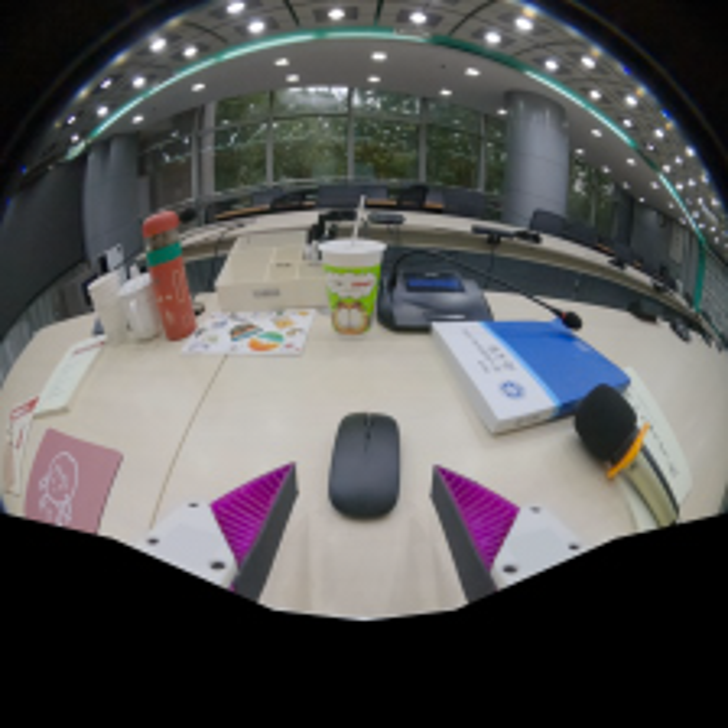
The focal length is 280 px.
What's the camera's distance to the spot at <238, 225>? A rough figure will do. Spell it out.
One hundred fifty-nine centimetres

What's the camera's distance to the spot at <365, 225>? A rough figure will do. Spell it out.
One hundred thirty-six centimetres

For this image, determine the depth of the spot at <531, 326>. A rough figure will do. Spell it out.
Forty-three centimetres

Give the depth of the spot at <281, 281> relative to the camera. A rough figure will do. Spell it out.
Forty-eight centimetres

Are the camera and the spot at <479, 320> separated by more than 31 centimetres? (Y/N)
Y

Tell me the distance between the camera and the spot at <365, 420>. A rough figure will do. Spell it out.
Twenty-seven centimetres

